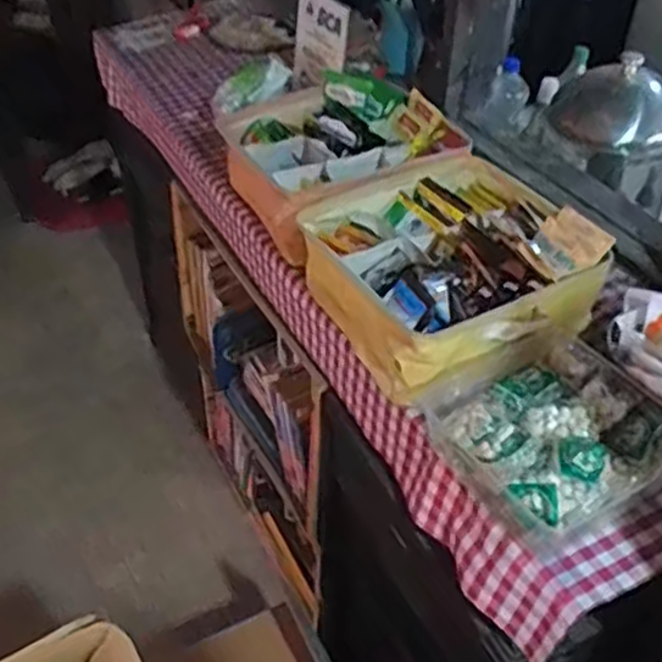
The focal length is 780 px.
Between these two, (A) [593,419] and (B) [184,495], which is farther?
(B) [184,495]

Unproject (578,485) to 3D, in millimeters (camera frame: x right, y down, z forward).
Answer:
(226, 142, 719)

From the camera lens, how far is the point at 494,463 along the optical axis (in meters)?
0.72

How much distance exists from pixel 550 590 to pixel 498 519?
0.259 feet

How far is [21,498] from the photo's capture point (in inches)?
74.65

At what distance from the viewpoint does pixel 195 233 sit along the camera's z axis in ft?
4.95

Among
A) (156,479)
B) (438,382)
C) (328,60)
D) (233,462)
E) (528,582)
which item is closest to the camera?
(528,582)

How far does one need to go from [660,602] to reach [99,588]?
1.35m

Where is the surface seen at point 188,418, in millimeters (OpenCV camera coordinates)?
(-367, 226, 2003)

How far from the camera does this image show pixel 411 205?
1.04 metres

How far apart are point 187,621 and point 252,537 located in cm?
23.1

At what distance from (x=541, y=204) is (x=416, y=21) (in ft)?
1.96

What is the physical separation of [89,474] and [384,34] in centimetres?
124.6

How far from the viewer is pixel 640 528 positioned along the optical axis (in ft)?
2.43

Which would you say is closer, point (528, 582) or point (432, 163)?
point (528, 582)

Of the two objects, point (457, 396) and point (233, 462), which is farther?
point (233, 462)

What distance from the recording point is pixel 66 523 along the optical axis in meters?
1.88

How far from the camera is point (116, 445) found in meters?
2.02

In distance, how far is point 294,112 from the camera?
1183mm

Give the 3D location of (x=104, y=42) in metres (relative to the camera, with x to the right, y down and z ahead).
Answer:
(-0.478, -0.609, 1.625)

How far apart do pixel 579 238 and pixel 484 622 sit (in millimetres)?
433

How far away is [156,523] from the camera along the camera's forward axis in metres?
1.89

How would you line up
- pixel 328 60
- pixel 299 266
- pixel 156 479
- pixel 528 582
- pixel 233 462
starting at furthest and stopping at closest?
pixel 156 479 → pixel 233 462 → pixel 328 60 → pixel 299 266 → pixel 528 582
